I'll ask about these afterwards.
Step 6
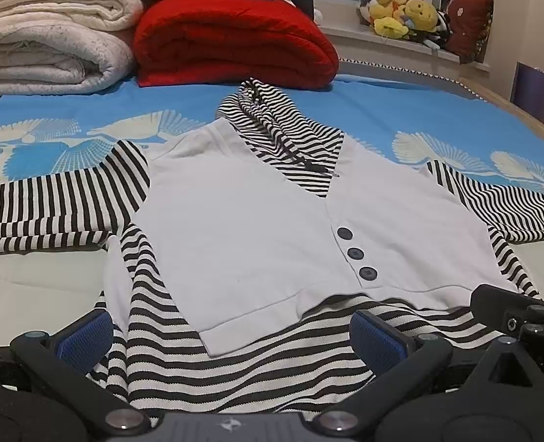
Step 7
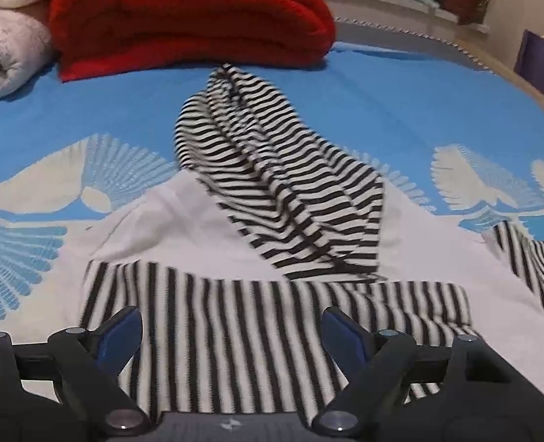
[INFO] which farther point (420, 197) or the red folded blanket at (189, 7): red folded blanket at (189, 7)
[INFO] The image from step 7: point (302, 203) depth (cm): 38
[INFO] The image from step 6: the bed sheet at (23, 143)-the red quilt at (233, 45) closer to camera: bed sheet
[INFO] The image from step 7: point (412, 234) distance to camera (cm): 40
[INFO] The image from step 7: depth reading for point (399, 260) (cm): 37
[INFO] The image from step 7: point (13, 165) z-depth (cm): 39
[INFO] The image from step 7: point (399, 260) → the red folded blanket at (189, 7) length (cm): 54
